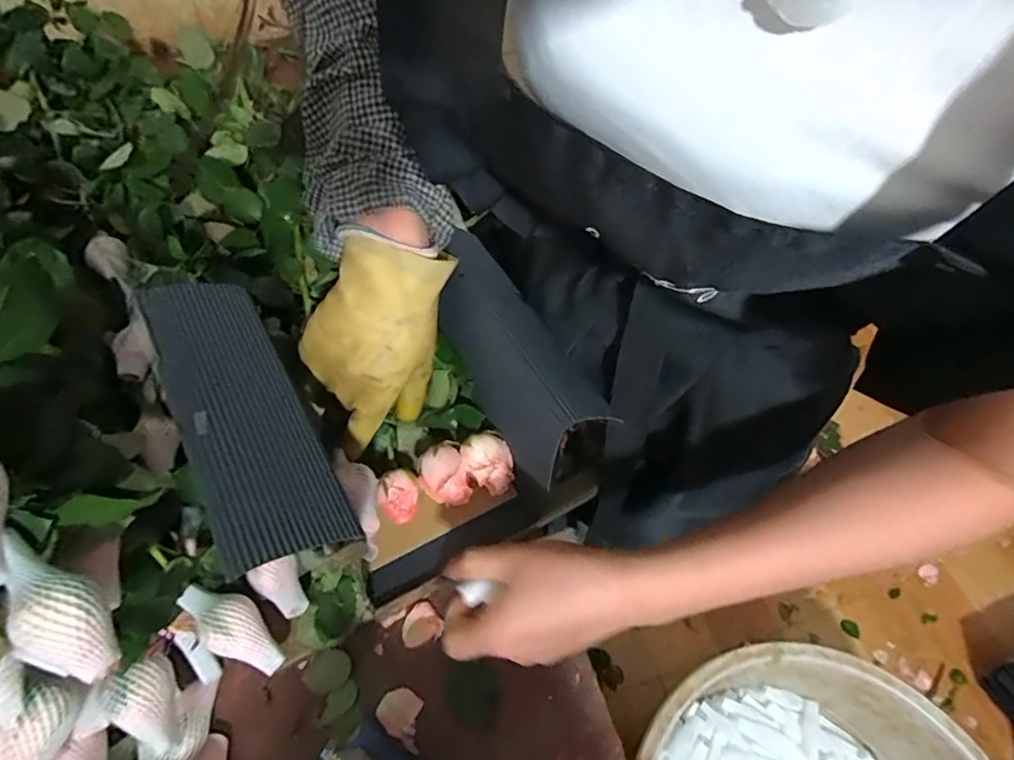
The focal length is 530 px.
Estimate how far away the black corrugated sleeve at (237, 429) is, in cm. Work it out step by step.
Edge pixels: (194, 283), (292, 555)
Real size ~ 17.1 cm
Size in pixels = sqrt((292 - 194)**2 + (555 - 283)**2) = 289 px
Depth = focal length * real size / size in pixels = 530 * 17.1 / 289 = 31.4 cm
